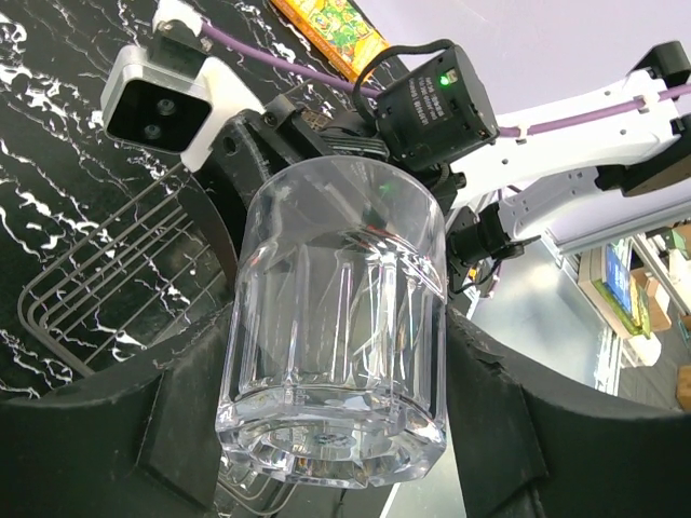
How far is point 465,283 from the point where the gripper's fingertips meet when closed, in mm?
621

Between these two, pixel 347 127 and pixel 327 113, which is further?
pixel 327 113

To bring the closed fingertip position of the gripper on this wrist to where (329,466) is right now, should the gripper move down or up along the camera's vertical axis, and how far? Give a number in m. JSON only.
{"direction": "down", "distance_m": 0.046}

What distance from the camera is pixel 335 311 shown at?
12.2 cm

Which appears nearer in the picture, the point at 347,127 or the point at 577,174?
the point at 347,127

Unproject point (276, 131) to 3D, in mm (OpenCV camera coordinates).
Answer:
(-31, -57, 183)

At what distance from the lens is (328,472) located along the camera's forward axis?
0.439 feet

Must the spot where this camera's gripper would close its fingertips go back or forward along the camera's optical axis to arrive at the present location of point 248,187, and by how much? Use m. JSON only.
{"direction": "forward", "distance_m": 0.045}

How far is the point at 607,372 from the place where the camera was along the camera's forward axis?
0.934 metres

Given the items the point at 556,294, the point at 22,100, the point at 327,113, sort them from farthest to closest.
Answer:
the point at 556,294
the point at 327,113
the point at 22,100

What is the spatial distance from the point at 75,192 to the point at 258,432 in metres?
0.405

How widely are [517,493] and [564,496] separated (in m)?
0.018

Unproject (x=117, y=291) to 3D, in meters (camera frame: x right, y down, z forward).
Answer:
(-0.227, 0.029, 0.412)

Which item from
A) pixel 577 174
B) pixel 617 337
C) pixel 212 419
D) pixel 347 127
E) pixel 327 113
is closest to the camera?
pixel 212 419

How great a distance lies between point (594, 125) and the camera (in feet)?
1.050

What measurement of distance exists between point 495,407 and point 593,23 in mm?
844

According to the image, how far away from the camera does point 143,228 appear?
1.461 feet

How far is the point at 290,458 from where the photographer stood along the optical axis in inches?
5.17

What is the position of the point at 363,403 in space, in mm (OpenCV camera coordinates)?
(4, 36, 109)

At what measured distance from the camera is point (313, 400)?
108mm

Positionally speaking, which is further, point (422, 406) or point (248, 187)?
point (248, 187)

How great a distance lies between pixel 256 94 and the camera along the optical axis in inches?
23.33

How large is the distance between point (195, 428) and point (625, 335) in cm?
116.8

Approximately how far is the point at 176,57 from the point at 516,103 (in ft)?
2.636

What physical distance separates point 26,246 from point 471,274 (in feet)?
2.089

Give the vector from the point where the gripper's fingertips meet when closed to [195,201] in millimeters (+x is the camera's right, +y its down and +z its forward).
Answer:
(-75, -51, 64)

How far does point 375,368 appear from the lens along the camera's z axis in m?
0.114
